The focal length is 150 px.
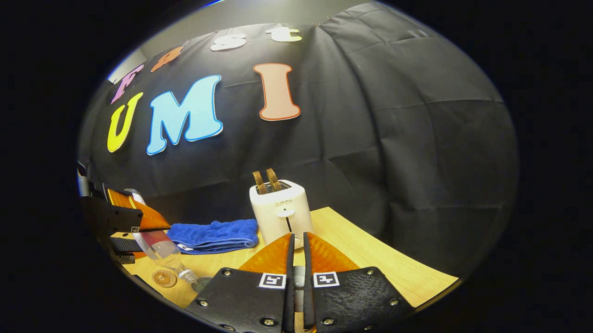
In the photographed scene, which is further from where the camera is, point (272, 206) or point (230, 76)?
point (230, 76)

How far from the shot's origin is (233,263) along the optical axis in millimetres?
254

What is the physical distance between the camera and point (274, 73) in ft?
1.552

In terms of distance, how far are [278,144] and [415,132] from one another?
0.437 metres

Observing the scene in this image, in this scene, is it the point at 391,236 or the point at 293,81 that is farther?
the point at 293,81

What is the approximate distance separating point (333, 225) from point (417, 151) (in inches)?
13.28

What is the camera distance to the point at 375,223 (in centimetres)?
46.3

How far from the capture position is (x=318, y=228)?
0.384 metres

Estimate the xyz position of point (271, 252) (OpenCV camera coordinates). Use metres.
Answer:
(-0.021, 0.077, 0.104)

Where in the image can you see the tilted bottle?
(160, 248)

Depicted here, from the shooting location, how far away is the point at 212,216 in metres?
0.438

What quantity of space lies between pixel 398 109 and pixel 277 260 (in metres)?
0.487

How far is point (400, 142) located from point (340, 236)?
1.116 ft

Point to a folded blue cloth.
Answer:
[215,234]

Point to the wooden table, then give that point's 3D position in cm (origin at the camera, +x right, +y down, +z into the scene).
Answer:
[370,259], at (13.8, 18.7, 20.3)

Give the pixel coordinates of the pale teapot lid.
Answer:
[299,280]

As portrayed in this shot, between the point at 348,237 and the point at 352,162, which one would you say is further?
the point at 352,162

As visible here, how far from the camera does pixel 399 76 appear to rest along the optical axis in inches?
11.36

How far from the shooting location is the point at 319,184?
54.6cm

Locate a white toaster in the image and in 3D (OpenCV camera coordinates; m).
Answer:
(280, 210), at (-0.030, 0.088, 0.273)

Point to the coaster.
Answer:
[164, 278]

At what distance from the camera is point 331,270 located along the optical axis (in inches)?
3.00

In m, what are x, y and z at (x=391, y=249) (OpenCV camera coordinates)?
(0.186, 0.177, 0.208)
